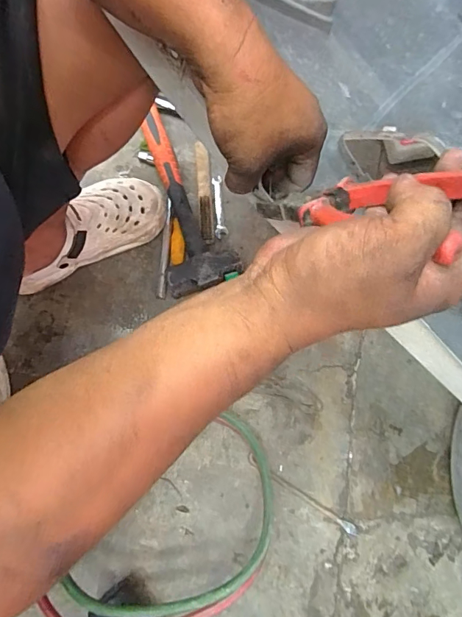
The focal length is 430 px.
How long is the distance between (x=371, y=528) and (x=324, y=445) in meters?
0.138

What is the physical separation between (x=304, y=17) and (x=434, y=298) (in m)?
0.359

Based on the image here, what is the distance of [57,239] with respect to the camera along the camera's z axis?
0.643m

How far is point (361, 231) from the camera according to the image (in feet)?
0.662

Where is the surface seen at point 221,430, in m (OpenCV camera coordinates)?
(-0.016, 0.194, 0.688)

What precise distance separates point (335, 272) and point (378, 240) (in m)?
0.024

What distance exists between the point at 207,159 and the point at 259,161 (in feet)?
1.631

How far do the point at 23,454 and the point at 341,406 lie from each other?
56.4cm

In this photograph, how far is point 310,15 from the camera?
437 millimetres

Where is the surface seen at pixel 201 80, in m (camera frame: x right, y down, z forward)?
(-0.021, -0.157, 0.298)

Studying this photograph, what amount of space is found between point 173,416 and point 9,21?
1.240 ft

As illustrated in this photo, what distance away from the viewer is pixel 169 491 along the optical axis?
671mm

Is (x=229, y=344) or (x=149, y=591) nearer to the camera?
(x=229, y=344)

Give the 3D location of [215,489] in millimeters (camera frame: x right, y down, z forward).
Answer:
(-24, 279, 667)

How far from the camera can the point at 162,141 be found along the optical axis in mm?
748

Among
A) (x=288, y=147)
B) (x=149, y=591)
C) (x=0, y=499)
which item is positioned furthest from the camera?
(x=149, y=591)

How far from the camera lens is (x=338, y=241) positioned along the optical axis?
20.6cm

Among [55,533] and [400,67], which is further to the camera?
[400,67]

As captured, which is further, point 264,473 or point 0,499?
point 264,473

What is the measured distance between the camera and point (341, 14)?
1.614 ft

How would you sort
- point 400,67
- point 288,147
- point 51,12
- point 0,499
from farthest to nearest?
point 400,67, point 51,12, point 288,147, point 0,499

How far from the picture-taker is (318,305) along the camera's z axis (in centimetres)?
21.7

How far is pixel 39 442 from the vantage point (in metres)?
0.221
